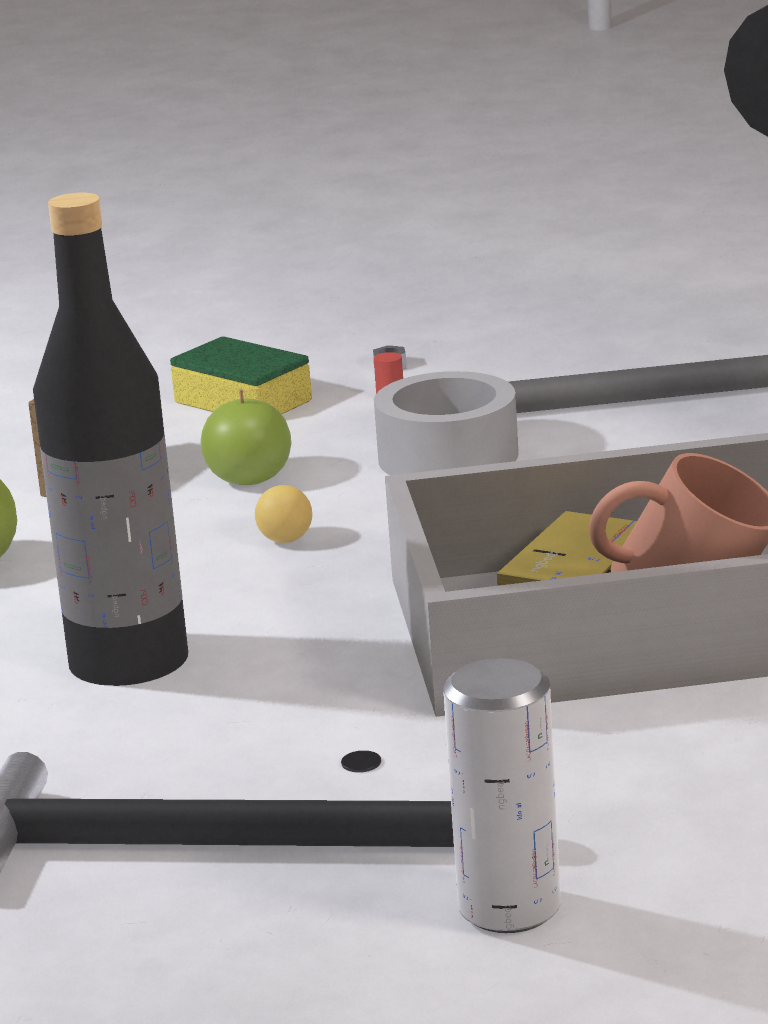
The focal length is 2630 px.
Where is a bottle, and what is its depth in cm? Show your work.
Pixel: (106, 471)
Endpoints: (73, 193), (129, 684)
Apparent size = sqrt((129 - 73)^2 + (684 - 193)^2) = 494 px
Actual size ≈ 30.6 cm
Depth = focal length * actual size / apparent size = 2630 * 30.6 / 494 = 162.9 cm
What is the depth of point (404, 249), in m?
2.414
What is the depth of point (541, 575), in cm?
162.0
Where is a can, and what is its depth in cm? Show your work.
Pixel: (503, 794)
Endpoints: (494, 658), (512, 932)
Apparent size = sqrt((512 - 494)^2 + (932 - 658)^2) = 275 px
Actual size ≈ 14.0 cm
Depth = focal length * actual size / apparent size = 2630 * 14.0 / 275 = 133.9 cm
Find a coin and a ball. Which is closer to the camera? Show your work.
Coin: at (361, 761), depth ≈ 151.5 cm
Ball: at (283, 514), depth ≈ 179.2 cm
Compare the depths: 151.5 < 179.2
Answer: coin
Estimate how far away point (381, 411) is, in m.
1.901
